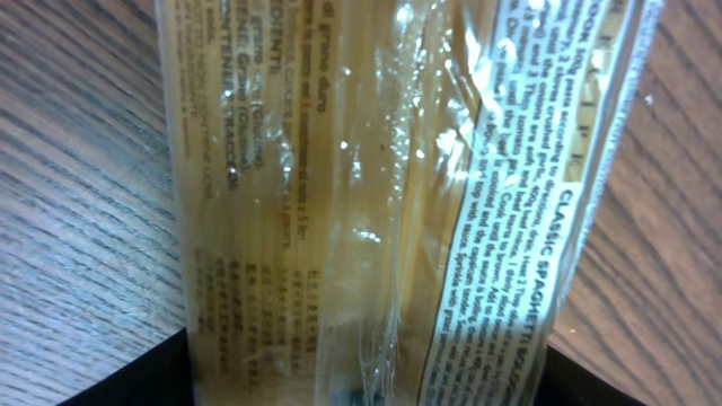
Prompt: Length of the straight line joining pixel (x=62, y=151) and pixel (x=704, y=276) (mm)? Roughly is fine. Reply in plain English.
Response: Just about 193 millimeters.

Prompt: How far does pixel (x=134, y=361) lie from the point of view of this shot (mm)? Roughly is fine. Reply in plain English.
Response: I'd estimate 67 millimeters.

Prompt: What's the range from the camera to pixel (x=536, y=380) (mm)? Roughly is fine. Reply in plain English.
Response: About 69 millimeters from the camera.

